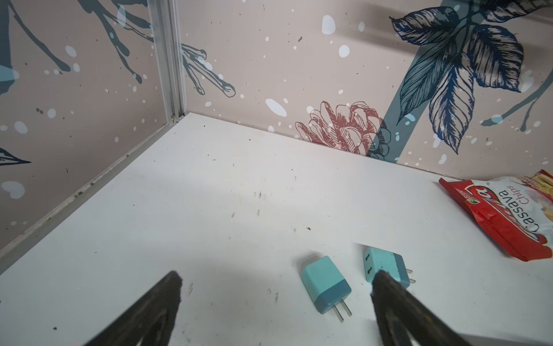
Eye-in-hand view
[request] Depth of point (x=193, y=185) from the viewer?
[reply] 13.1 inches
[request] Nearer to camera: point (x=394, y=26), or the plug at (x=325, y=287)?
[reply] the plug at (x=325, y=287)
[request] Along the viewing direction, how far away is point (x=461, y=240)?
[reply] 13.9 inches
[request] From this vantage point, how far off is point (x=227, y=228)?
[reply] 11.2 inches
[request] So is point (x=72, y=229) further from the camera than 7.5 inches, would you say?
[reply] yes
